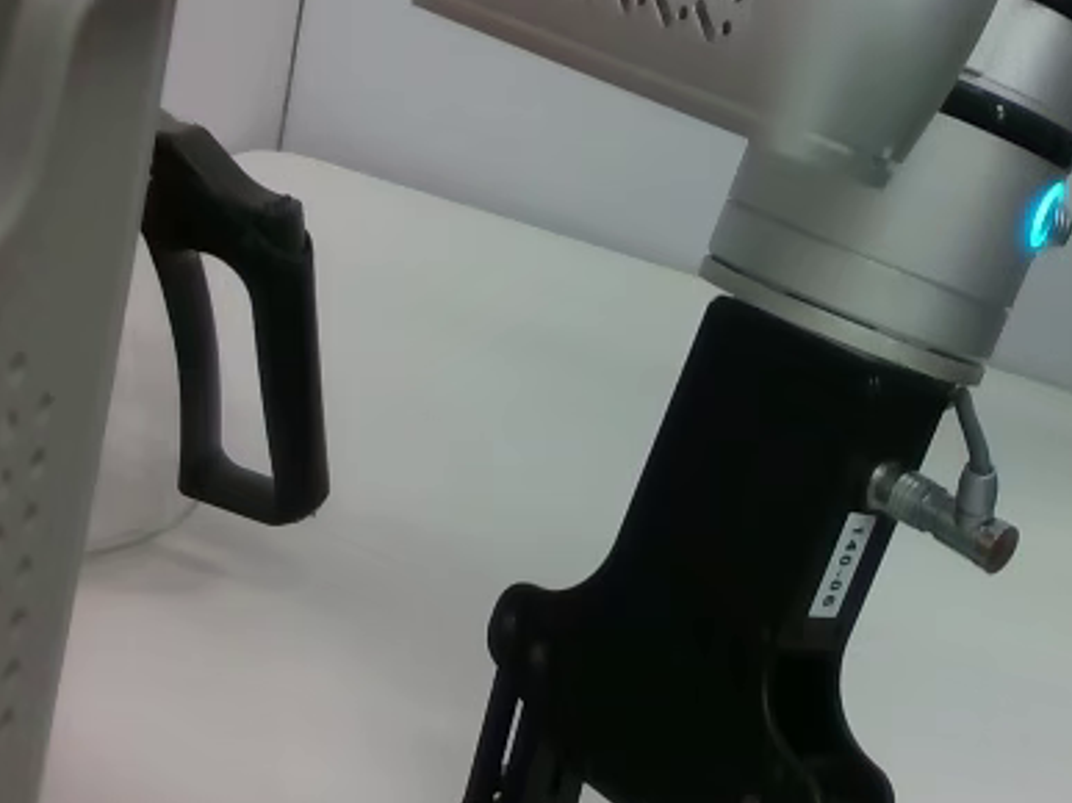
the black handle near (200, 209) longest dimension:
10.3 centimetres
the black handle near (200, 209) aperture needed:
3.9 centimetres
